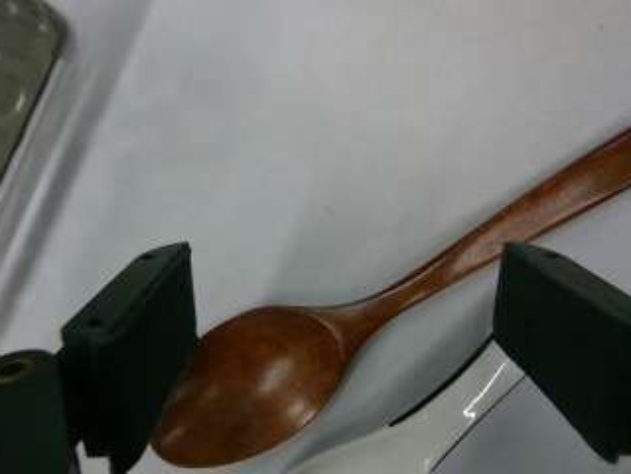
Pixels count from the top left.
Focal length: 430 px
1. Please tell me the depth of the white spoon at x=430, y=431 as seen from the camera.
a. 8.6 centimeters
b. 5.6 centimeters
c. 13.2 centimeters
c.
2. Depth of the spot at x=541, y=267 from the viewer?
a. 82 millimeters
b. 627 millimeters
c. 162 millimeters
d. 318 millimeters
a.
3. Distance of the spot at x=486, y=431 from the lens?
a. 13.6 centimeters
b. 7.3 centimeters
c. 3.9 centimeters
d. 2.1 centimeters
a.
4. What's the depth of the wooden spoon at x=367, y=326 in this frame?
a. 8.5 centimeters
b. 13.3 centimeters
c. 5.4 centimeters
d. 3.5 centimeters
b.
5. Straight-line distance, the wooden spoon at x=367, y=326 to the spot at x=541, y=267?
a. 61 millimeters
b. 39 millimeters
a.
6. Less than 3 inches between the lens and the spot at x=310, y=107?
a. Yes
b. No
b.
